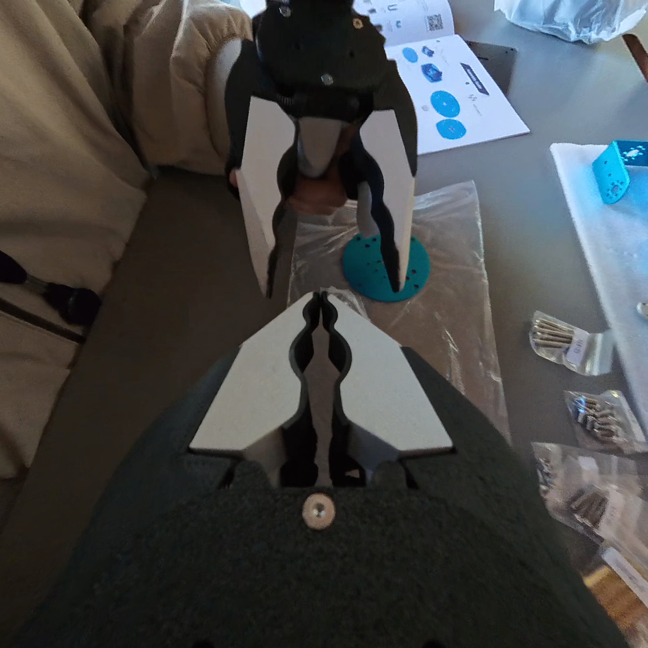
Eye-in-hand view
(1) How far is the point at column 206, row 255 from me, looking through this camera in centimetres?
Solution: 26.3 centimeters
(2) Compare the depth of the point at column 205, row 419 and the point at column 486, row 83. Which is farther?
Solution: The point at column 486, row 83
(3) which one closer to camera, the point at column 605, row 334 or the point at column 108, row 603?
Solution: The point at column 108, row 603
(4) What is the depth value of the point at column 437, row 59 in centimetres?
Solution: 36.3 centimeters
